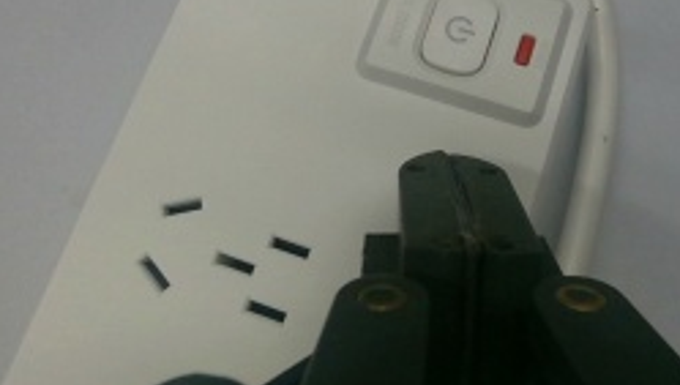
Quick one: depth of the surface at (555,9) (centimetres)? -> Maybe 11.5 centimetres.
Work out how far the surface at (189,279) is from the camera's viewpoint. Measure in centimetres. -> It's roughly 11.8 centimetres from the lens.
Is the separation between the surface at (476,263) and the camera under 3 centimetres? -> Nope.
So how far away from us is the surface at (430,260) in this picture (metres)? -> I'd estimate 0.075 metres.
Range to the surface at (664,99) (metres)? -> About 0.134 metres from the camera.
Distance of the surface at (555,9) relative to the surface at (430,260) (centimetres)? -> Best guess: 6.9 centimetres.
